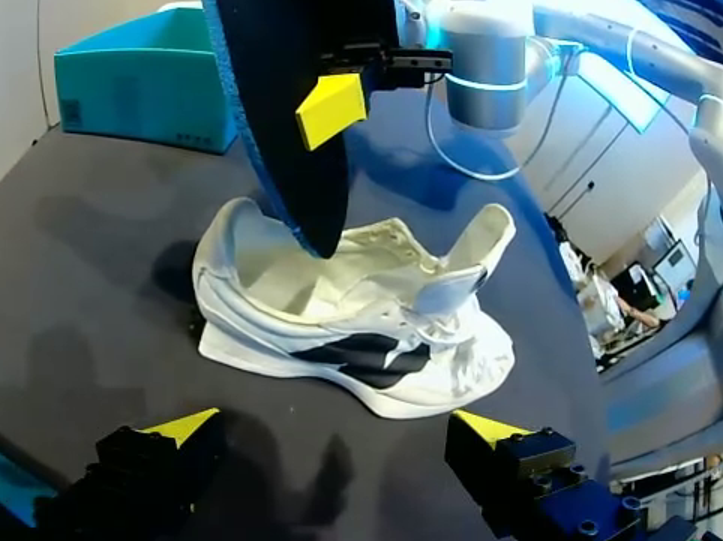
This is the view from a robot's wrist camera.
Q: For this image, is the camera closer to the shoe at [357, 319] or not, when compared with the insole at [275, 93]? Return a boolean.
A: False
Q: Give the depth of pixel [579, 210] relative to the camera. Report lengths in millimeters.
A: Roughly 2136 mm.
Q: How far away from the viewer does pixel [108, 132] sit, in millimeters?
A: Roughly 312 mm.
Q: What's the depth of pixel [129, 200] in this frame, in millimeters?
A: About 275 mm.
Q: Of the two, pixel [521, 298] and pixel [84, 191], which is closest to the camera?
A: Pixel [84, 191] is closer.
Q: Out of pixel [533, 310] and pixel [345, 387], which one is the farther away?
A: Pixel [533, 310], I'd say.
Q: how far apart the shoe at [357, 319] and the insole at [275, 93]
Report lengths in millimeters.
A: They're about 126 mm apart.
